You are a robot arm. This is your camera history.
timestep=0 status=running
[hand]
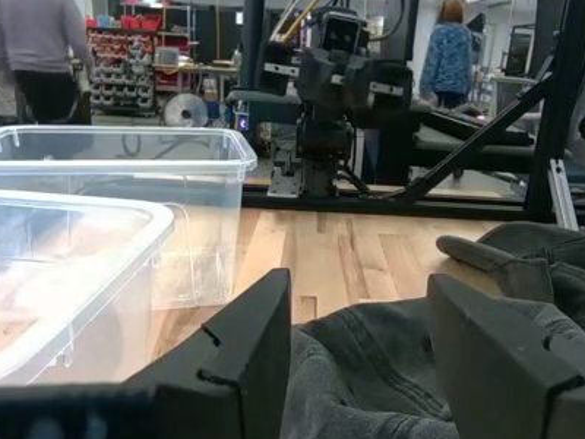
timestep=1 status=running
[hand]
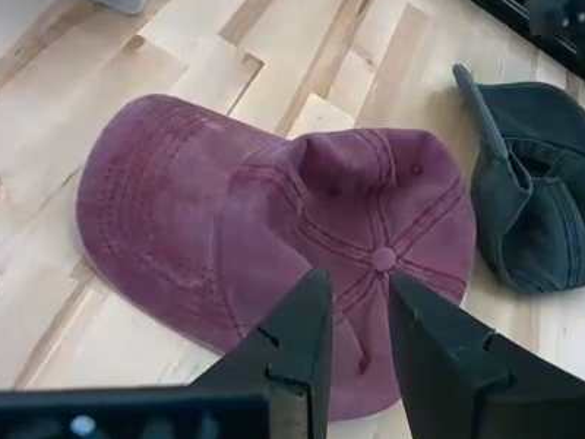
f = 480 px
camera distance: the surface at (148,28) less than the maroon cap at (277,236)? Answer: no
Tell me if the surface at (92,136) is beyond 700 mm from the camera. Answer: no
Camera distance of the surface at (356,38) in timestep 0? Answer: 528 mm
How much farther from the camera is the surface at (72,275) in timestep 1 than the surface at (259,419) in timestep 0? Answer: 199 mm
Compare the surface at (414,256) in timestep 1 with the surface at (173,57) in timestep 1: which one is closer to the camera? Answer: the surface at (414,256) in timestep 1
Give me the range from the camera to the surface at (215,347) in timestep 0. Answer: 70 mm
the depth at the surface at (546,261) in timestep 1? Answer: 396 mm
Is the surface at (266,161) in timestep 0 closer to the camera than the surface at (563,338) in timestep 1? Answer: no
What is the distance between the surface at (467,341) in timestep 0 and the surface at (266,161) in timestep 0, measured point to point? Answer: 628 mm
